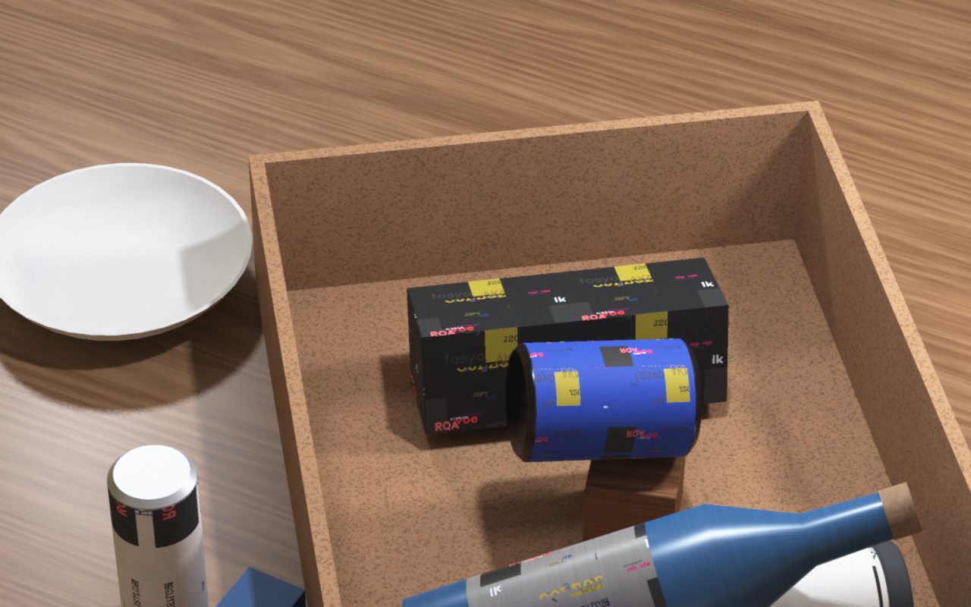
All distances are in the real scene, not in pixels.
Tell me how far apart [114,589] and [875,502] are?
48.5 cm

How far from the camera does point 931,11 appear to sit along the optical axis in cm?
218.6

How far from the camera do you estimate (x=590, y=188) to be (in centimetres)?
190.1

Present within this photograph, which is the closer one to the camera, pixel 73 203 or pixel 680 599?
pixel 680 599

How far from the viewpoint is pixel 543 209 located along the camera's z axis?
190.6cm

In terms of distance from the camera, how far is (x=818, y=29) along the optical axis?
2166 mm

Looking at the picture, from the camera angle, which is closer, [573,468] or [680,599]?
[680,599]

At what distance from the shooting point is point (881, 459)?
1.795 meters

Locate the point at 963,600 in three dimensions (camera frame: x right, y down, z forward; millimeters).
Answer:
(290, 180, 1645)

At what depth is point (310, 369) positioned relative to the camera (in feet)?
6.088

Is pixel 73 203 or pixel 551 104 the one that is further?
pixel 551 104

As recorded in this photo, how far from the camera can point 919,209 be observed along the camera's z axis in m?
1.996

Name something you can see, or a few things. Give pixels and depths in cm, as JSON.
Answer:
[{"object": "can", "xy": [603, 400], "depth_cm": 165.4}, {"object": "bottle", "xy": [690, 558], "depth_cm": 154.4}]

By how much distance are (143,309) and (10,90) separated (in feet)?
0.945

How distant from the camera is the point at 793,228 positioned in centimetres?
195.8

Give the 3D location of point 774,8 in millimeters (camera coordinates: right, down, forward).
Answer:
(234, -238, 2187)

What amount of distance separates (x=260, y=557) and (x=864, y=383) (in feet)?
1.383

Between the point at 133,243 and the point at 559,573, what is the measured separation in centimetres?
52.9
